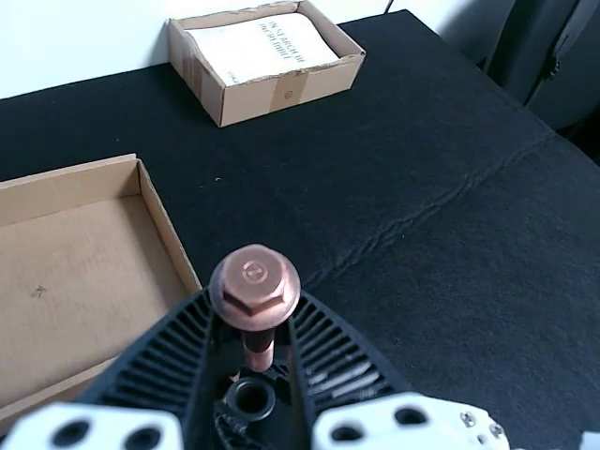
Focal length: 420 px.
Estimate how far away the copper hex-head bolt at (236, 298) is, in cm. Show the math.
Actual span ≈ 2.1 cm
Opposite edges: (209, 287), (285, 319)
Span in pixels = √((285 − 209)² + (319 − 287)²) = 82 px
Depth = focal length × actual span ÷ span in pixels = 420 × 2.1 ÷ 82 = 10.8 cm
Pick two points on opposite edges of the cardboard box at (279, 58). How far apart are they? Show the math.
Actual span ≈ 19.5 cm
Opposite edges: (180, 75), (359, 46)
Span in pixels = √((359 − 180)² + (75 − 46)²) = 181 px
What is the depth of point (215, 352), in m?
0.101
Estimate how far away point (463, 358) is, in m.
0.337
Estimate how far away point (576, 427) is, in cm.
32.2
